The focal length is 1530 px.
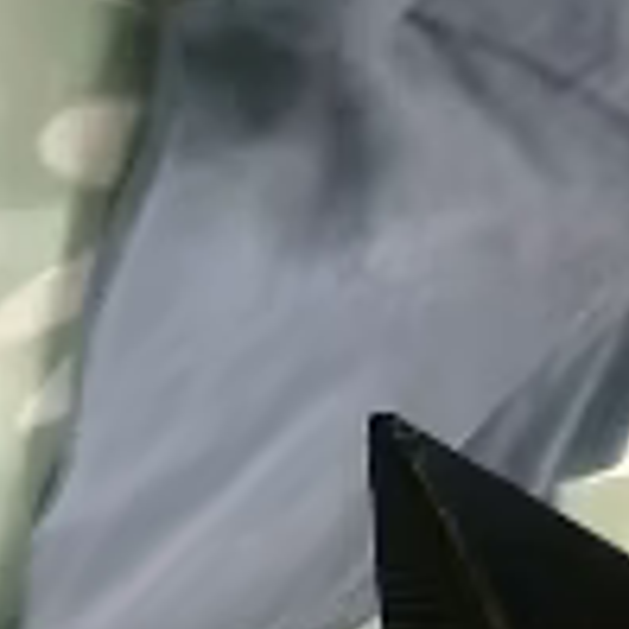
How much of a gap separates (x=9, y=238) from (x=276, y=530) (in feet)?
0.419

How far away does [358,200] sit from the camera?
0.763ft

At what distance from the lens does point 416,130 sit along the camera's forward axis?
23.0 cm

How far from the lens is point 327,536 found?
31.7 cm

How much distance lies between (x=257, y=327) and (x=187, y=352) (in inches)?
0.54

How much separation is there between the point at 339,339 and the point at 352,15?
74 millimetres

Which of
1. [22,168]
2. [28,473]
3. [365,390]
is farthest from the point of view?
[365,390]

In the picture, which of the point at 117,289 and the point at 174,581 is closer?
the point at 117,289

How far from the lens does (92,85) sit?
0.576 ft

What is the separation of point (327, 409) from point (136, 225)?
85mm

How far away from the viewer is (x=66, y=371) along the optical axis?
213 mm

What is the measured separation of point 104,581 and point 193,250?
79mm

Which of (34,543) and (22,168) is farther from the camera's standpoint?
(34,543)

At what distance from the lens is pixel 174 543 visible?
27.3 cm

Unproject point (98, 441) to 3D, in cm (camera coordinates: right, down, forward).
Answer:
(-3.3, 1.9, 23.2)

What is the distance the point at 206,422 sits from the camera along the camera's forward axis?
9.83 inches

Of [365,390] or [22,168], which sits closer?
[22,168]

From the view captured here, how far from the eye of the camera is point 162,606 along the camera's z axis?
288 millimetres

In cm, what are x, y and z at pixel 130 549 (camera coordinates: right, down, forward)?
(-3.2, 4.1, 26.4)

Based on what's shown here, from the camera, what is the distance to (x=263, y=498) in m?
0.284

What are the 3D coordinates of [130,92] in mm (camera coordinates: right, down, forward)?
(-22, -27, 181)

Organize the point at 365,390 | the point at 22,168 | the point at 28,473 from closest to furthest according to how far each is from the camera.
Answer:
the point at 22,168, the point at 28,473, the point at 365,390
